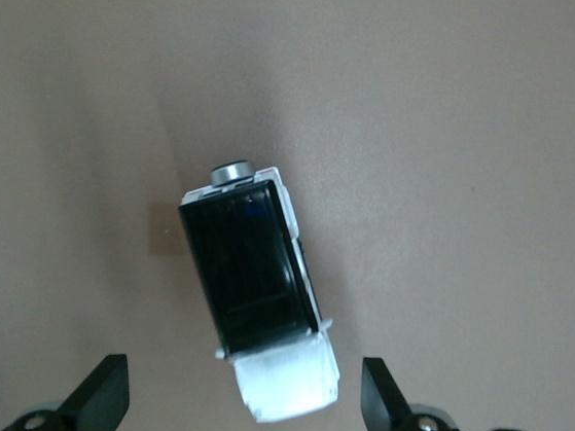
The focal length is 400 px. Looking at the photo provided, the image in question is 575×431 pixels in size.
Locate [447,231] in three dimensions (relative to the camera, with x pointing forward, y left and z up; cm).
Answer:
(22.7, -9.0, -0.9)

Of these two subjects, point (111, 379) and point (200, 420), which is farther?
point (200, 420)

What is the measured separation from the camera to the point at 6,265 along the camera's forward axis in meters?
0.216

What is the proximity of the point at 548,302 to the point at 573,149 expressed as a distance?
0.088 m

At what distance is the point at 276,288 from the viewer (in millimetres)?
170

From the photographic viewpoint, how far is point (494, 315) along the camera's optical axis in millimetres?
231

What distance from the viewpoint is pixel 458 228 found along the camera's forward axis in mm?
227

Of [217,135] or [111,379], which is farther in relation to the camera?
[217,135]

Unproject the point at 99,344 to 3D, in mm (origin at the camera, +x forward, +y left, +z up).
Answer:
(221, 108, -73)

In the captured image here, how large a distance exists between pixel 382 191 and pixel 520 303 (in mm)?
105

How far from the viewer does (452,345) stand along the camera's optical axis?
231 millimetres

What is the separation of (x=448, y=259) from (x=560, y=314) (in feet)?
0.243

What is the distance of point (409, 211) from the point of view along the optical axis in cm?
22.5

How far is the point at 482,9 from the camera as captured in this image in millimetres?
220

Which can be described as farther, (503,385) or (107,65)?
(503,385)

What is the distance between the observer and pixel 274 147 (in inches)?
8.64

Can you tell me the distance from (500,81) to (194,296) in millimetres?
208

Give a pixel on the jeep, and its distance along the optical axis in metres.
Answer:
[259, 301], 0.170 metres
